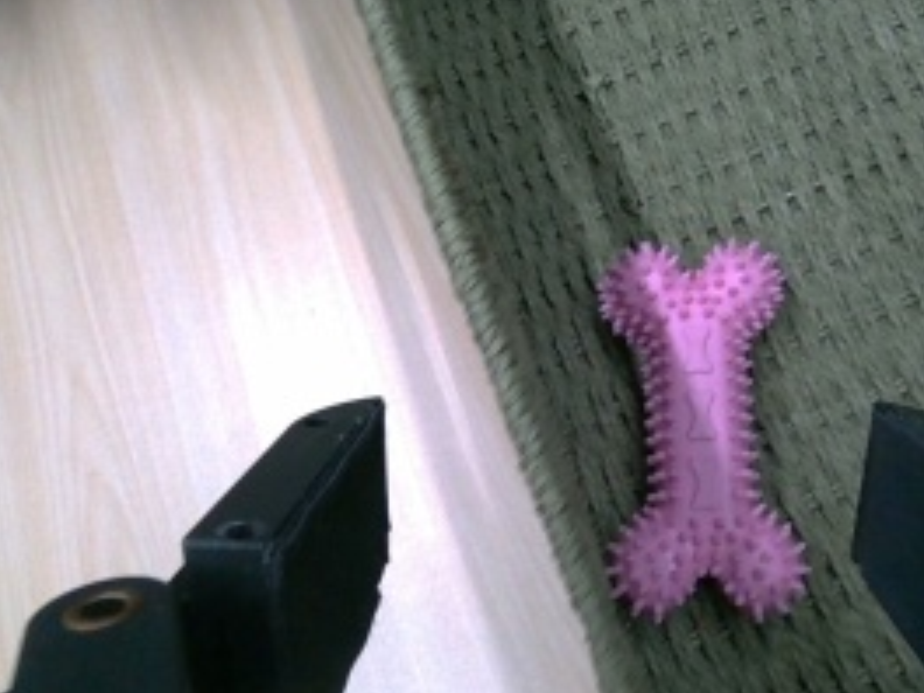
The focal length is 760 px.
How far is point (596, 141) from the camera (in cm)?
28.7
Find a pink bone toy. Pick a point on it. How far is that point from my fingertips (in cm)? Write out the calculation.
Where the fingertips would meet: at (608, 436), depth ≈ 11.2 cm
Pink bone toy: at (701, 432), depth ≈ 22.8 cm
Ahead = object depth − fingertip depth = 22.8 − 11.2 = 11.6 cm
Right of the fingertips ≈ 3.7 cm
Down from the fingertips ≈ 0.6 cm
Straight-line distance = √(ahead² + right² + down²) = √(11.6² + 3.7² + 0.6²) = 12.2 cm
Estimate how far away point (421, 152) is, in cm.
16.3
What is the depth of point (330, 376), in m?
0.288
